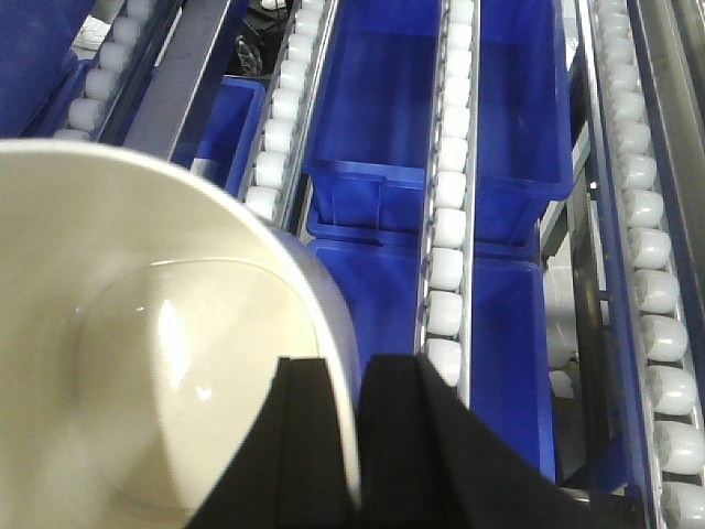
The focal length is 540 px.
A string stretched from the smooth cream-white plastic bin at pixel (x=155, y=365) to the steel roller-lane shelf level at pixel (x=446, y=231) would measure 27.5 centimeters.
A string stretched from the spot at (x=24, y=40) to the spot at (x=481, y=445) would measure 53.5 centimeters.
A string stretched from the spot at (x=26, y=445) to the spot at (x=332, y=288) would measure 10.1 centimeters.
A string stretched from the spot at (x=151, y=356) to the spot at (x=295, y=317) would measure 4.8 centimeters.
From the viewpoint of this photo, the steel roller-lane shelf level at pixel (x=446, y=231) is 41.0 centimeters away.
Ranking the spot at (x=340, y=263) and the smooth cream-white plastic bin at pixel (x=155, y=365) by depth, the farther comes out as the spot at (x=340, y=263).
